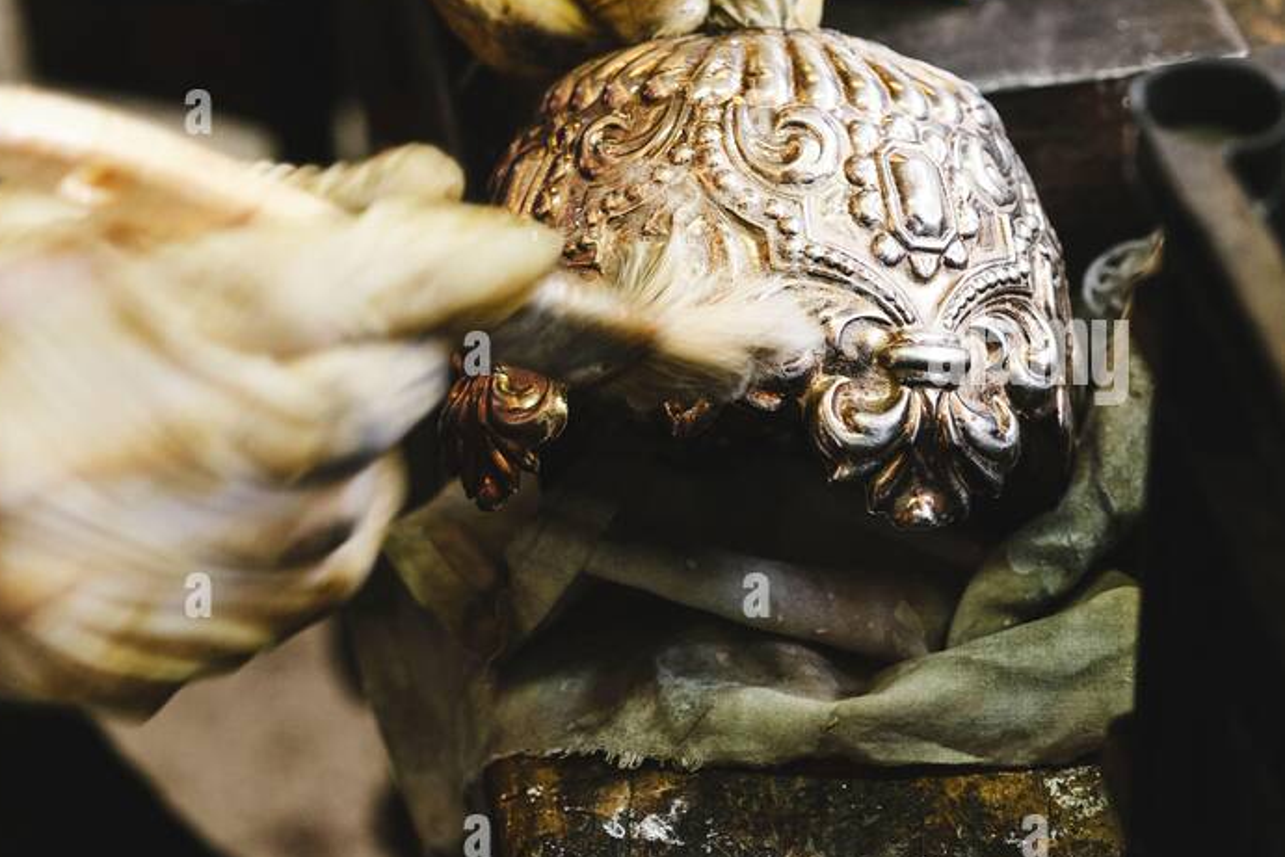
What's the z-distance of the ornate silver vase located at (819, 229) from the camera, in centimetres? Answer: The ornate silver vase located at (819, 229) sits about 71.9 centimetres away.
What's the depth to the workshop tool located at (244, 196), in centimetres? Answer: It's roughly 65.8 centimetres from the lens.
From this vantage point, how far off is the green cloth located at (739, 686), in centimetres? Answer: Somewhere near 72.1 centimetres.
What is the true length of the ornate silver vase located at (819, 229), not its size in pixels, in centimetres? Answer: Estimated 11.7 centimetres.
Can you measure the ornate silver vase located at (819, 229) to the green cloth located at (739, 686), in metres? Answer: Around 0.088 metres.
